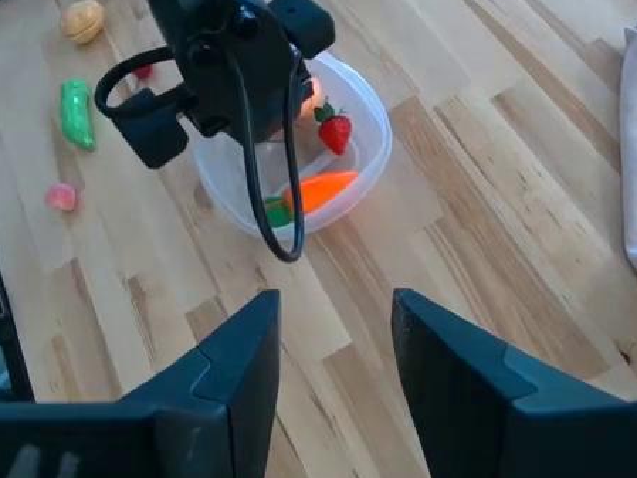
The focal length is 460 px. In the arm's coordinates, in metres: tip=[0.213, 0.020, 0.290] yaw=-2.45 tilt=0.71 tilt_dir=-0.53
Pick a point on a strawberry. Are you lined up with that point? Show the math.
Strawberry: pixel (335, 129)
Going straight down, the gripper lands at: (411, 354)
Offset right in the picture ~ -0.052 m
Offset up in the picture ~ 0.198 m
Picture right, in the arm's axes = (cos(yaw), sin(yaw)) = (cos(-2.45), sin(-2.45)) = (-0.770, -0.638)
Picture up, in the arm's axes = (-sin(yaw), cos(yaw)) = (0.638, -0.770)
Move = offset right * picture right + offset up * picture up = -0.052 * (-0.770, -0.638) + 0.198 * (0.638, -0.770) = (0.166, -0.119) m
New position = tip + move = (0.213, 0.020) + (0.166, -0.119) = (0.379, -0.099) m
Length of the move = sqrt(0.166**2 + (-0.119)**2) = 0.204 m
Lined up (within 0.02 m)? 0.204 >= 0.02, so no
